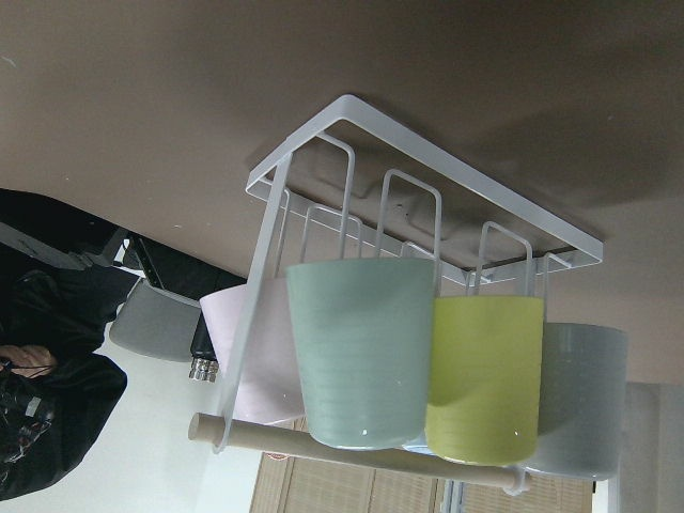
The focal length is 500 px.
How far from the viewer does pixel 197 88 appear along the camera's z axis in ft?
0.897

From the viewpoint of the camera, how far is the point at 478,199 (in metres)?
0.329

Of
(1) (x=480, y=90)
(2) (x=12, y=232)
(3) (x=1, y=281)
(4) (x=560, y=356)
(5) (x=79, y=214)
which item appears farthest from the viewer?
(3) (x=1, y=281)

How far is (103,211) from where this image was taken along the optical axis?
0.499m

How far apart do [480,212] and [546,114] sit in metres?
0.114

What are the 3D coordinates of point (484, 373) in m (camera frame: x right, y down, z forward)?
(0.070, 0.056, 0.245)

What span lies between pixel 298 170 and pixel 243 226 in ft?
0.465

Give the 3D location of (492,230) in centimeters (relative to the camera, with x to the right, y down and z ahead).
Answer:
(11.2, -2.2, 37.2)

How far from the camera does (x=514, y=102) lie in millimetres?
235

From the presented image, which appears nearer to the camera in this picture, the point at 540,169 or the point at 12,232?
the point at 540,169

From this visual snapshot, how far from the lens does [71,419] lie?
4.427ft

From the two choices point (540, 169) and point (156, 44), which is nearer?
point (156, 44)

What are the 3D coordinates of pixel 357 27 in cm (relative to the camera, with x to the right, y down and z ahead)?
(0.6, -9.9, 21.1)

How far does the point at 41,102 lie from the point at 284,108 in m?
0.167

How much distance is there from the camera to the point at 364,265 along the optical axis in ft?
0.697

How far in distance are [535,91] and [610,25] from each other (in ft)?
0.144

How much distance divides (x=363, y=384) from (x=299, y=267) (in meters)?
0.059

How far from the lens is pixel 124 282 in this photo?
1349 mm

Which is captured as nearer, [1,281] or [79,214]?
[79,214]

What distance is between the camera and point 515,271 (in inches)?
16.17

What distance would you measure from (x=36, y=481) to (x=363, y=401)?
1458mm

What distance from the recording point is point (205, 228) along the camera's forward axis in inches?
19.32

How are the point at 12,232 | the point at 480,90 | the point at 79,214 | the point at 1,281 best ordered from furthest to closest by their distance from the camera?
1. the point at 1,281
2. the point at 79,214
3. the point at 12,232
4. the point at 480,90
